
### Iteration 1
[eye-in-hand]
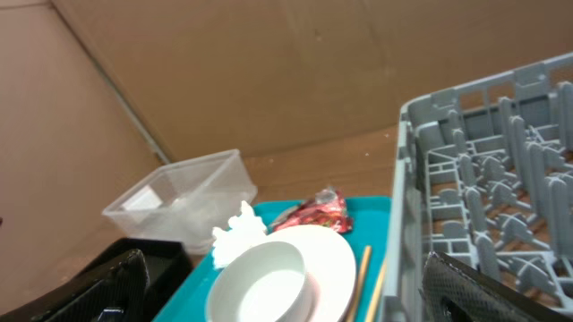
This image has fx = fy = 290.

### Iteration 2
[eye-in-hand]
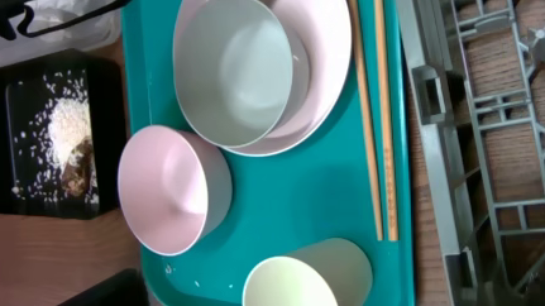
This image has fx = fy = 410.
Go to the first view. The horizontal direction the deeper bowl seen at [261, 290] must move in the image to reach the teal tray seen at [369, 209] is right.
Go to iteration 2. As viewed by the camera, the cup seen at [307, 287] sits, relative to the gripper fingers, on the left.
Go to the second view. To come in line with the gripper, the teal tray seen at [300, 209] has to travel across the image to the right.
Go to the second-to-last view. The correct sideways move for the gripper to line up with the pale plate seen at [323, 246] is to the right.
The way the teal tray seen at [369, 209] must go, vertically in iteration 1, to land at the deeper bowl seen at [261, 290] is down.
